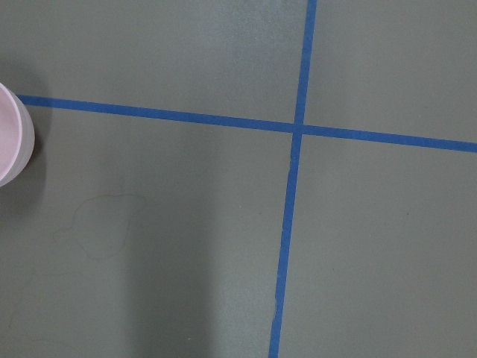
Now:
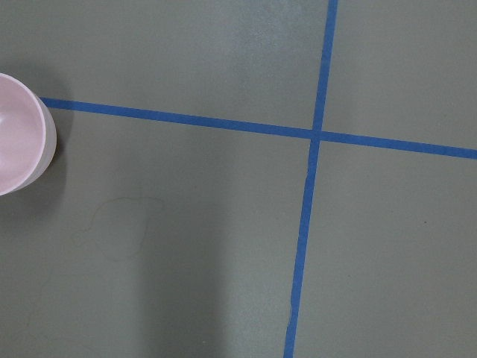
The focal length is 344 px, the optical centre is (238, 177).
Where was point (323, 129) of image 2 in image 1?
[304, 123]
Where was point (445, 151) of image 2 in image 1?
[426, 143]
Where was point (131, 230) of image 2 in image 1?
[113, 228]
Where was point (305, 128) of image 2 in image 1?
[287, 122]
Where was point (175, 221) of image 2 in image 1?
[158, 218]
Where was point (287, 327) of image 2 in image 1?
[272, 322]
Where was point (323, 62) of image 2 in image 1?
[304, 55]
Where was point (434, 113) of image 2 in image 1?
[415, 105]
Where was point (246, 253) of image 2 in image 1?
[230, 248]
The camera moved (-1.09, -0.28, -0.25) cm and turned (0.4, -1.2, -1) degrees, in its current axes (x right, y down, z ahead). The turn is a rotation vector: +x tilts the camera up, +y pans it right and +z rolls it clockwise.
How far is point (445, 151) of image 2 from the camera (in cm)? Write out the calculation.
In image 1: (426, 143)
Lens distortion: small
Without the rotation = (426, 143) rotated by (-0.4, 1.2, 1) degrees = (436, 148)
Disparity in x = 436 - 445 = -9 px, too small to triangulate
Depth by eye: about 36.8 cm
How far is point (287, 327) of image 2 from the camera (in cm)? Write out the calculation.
In image 1: (272, 322)
Lens distortion: small
Without the rotation = (272, 322) rotated by (-0.4, 1.2, 1) degrees = (277, 326)
Disparity in x = 277 - 287 = -10 px
Pixels from centre = 277 - 238 = 39 px
Depth = (focal length * move right - pixels from centre * move ahead) / disparity = (344 * (-1.09) - 39 * (-0.25)) / (-10) = (-374.96 - (-9.75)) / (-10) = -365.21 / (-10) = 36.5 cm
